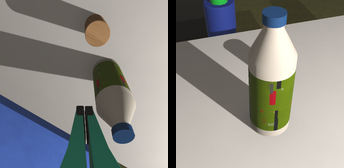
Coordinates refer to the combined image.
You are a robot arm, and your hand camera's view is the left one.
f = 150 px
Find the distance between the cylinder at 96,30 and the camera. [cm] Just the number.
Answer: 25.5
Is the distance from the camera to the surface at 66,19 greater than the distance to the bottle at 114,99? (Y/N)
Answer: Y
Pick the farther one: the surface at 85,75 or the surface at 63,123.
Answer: surface at 63,123
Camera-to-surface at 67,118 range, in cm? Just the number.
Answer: 46.1
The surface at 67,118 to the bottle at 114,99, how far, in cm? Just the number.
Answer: 26.2
